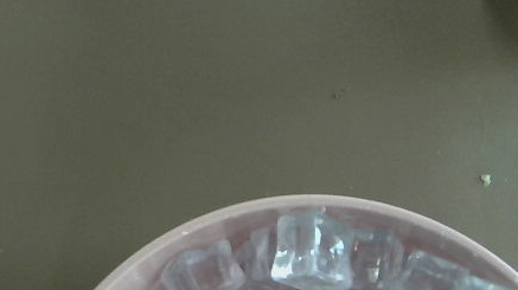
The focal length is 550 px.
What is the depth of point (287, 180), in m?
0.284
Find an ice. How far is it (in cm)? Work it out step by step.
Position in the image: (313, 243)
Edges: (277, 251), (350, 253)
Size in pixels = sqrt((350 - 277)^2 + (253 - 251)^2) = 73 px
Actual size ≈ 2.6 cm
Distance = focal length * actual size / size in pixels = 550 * 2.6 / 73 = 19.6 cm
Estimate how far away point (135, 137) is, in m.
0.291
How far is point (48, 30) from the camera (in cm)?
30.0
